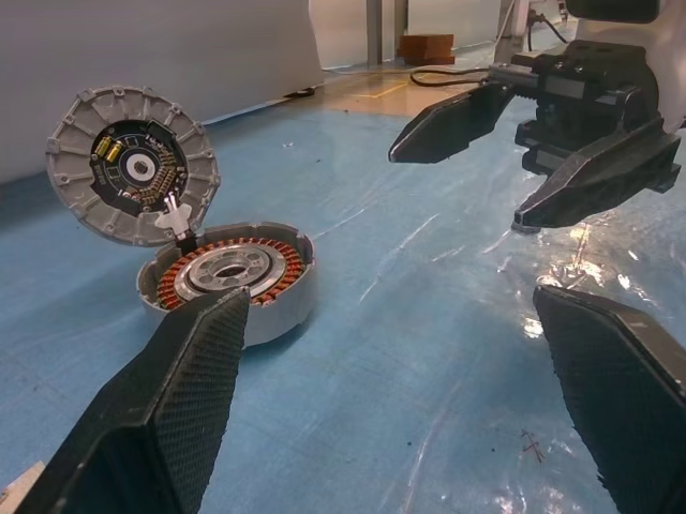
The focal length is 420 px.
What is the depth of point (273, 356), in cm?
22.4
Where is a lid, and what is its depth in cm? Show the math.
Position in the image: (124, 150)
Edges: (96, 230), (171, 103)
Apparent span = sqrt((171 - 96)^2 + (230 - 103)^2) = 147 px
Real span ≈ 7.2 cm
Distance from the camera = focal length * real span / apparent span = 420 * 7.2 / 147 = 20.6 cm
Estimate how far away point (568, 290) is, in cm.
9.4
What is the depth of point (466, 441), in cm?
17.7
